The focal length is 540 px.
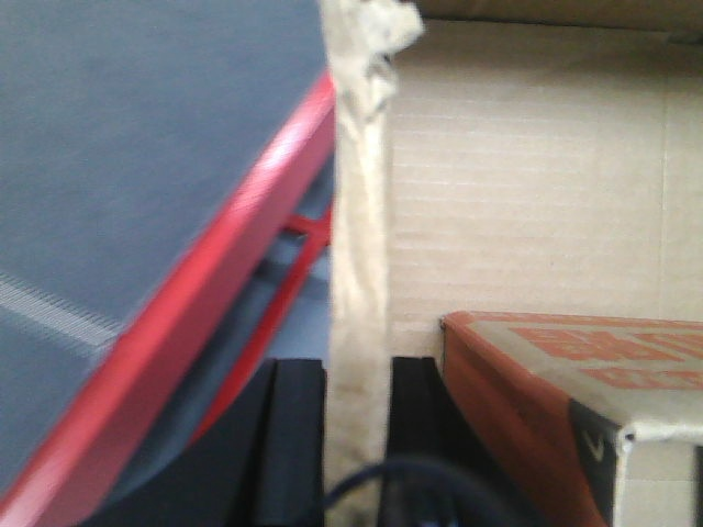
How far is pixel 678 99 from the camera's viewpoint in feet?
0.896

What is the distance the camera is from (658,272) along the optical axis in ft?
0.873

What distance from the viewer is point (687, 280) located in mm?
266

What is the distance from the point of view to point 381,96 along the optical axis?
8.1cm

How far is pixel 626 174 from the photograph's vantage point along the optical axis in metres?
0.270

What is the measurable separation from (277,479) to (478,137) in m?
0.221

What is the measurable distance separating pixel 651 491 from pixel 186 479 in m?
0.103

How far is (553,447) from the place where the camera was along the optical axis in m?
0.141

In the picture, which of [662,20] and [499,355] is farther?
[662,20]

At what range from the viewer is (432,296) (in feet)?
0.850

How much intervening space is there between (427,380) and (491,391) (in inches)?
4.05

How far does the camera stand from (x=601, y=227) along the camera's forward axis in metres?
0.266

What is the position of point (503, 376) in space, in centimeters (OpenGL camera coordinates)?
(5.3, -4.4, -17.4)

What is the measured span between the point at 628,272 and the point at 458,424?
0.718 ft

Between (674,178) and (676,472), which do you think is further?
(674,178)

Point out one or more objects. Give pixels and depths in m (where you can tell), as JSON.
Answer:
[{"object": "smaller box", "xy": [571, 361], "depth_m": 0.168}, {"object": "large cardboard box", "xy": [526, 165], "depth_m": 0.266}, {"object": "red-framed platform", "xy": [233, 250]}]

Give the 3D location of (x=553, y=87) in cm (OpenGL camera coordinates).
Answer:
(10.6, 7.5, -26.9)

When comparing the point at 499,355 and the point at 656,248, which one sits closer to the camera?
the point at 499,355
